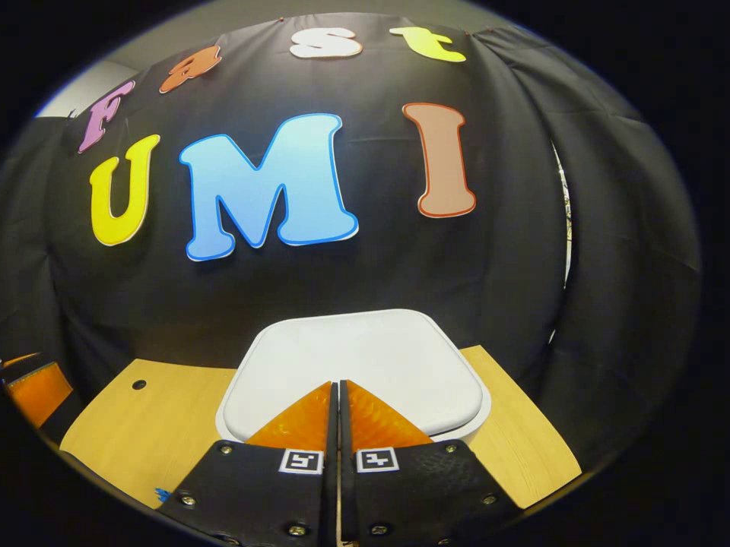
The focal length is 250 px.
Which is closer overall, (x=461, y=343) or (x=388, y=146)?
(x=388, y=146)

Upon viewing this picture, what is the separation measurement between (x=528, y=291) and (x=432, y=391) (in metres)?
0.573

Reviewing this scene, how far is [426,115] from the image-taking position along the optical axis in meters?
0.422

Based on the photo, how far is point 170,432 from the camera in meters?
0.281

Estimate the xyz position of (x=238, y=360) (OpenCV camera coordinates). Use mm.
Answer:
(-325, 260, 535)

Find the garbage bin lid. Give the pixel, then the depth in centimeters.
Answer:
(366,356), 20.3 centimeters

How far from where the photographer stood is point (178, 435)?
28.2 cm

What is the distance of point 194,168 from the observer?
373 millimetres

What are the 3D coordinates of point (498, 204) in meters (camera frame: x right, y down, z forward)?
(0.328, -0.188, 0.504)

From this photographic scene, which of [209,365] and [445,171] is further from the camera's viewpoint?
[209,365]

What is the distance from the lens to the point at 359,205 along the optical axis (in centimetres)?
45.5

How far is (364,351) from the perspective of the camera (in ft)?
0.695

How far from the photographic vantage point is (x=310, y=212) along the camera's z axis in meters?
0.434

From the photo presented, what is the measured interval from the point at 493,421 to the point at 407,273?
407 millimetres

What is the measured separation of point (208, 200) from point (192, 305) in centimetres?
28.4

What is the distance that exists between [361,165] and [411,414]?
461 mm

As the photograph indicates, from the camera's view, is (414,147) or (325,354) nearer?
(325,354)

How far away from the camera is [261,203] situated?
0.415 m
